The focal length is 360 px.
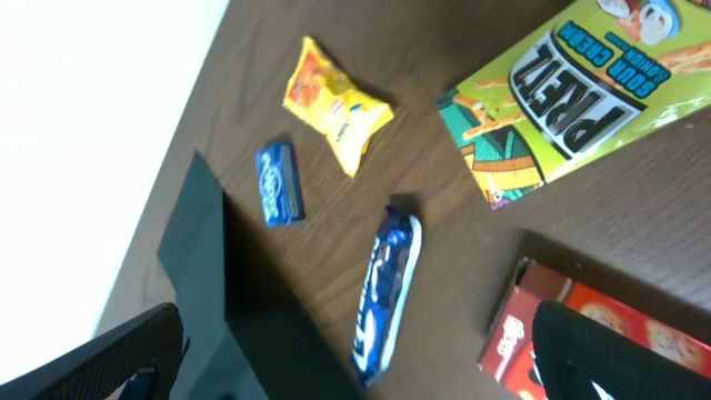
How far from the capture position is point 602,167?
203 millimetres

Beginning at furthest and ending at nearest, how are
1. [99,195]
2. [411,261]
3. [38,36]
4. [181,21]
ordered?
[99,195] > [181,21] > [38,36] > [411,261]

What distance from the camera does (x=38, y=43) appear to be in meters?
0.345

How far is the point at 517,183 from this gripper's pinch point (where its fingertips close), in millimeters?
154

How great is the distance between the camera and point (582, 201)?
0.210 metres

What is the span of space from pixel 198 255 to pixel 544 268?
1.305 feet

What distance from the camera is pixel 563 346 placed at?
0.082 metres

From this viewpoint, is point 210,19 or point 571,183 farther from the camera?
point 210,19

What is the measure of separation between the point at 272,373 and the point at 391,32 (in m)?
0.290

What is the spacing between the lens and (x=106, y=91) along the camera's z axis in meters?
0.413

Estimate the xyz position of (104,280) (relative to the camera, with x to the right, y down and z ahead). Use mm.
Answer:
(-464, 154, 670)

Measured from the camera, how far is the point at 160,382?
0.085 metres

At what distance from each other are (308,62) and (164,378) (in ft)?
0.915

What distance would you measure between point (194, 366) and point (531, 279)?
322 millimetres

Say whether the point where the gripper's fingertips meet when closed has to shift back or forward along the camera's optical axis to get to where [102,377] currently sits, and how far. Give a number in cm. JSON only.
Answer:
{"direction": "back", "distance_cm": 2.8}

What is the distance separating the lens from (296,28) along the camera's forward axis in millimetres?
345

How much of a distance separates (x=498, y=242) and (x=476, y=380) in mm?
102

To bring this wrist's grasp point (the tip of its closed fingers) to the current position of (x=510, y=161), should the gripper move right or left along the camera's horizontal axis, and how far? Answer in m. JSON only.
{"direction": "right", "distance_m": 0.092}

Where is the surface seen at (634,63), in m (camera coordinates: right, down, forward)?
(0.132, -0.063, 0.167)

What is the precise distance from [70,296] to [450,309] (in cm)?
70.3

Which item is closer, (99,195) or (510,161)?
(510,161)

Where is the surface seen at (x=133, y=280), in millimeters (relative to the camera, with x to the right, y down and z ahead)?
(-382, 144, 626)

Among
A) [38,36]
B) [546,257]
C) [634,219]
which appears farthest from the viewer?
[38,36]

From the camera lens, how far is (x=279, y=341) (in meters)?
0.321

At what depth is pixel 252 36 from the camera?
38.5 cm

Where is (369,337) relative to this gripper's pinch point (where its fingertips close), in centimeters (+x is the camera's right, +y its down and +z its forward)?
(1.3, 7.3, 18.6)

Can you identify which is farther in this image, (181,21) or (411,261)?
(181,21)
